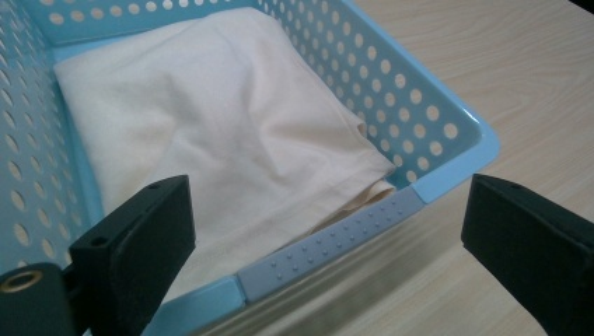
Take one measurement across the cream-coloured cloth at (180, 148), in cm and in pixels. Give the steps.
True size ≈ 16.7 cm
Opposite edges: (102, 192), (316, 75)
Size in pixels = sqrt((316 - 102)^2 + (192 - 75)^2) = 244 px
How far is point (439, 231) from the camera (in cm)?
21.5
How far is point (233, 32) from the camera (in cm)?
25.4
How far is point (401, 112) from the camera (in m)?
0.199
